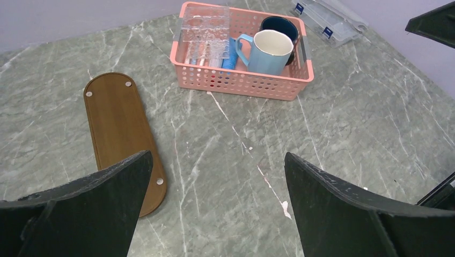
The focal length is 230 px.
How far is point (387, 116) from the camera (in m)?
0.565
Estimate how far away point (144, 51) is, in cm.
56.5
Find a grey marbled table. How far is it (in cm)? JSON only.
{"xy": [349, 123], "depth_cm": 53.9}
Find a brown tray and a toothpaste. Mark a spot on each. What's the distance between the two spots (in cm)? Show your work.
Brown tray: at (120, 128), depth ≈ 42.9 cm
Toothpaste: at (232, 56), depth ≈ 55.4 cm
Gap across the image ≈ 27.3 cm
Depth gap = 55.4 − 42.9 = 12.5 cm
Total distance = √(gap across the image² + depth gap²) = √(27.3² + 12.5²) = 30.0 cm
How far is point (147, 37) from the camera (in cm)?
59.0
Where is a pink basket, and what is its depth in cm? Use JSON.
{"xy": [241, 85], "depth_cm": 50.3}
